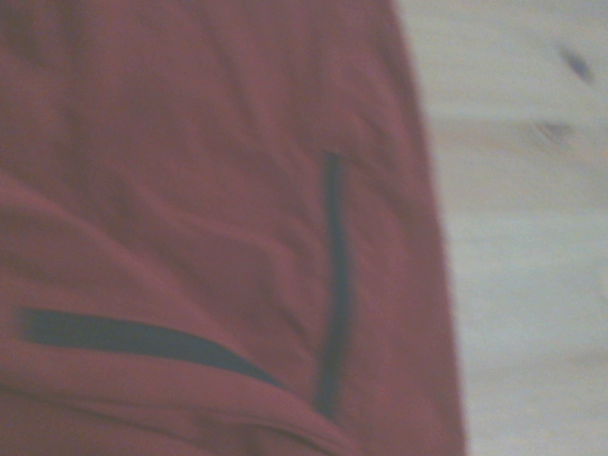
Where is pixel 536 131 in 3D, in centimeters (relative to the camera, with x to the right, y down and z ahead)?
(11.8, -4.9, 35.4)

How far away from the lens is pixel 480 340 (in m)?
0.30

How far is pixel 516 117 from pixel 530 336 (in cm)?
11.1

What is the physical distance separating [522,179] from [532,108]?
0.04 m

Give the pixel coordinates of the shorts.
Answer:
(148, 172)

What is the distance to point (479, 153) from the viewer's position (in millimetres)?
334

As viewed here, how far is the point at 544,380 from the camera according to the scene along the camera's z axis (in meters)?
0.31

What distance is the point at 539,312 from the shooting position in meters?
0.32

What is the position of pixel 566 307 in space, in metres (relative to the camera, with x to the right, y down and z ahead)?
(0.125, 0.038, 0.330)

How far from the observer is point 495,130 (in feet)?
1.12

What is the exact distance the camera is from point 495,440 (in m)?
0.29

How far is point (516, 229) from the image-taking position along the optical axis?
0.33 meters

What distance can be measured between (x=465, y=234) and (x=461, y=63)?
9.0 centimetres

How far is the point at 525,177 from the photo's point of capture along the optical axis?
342mm
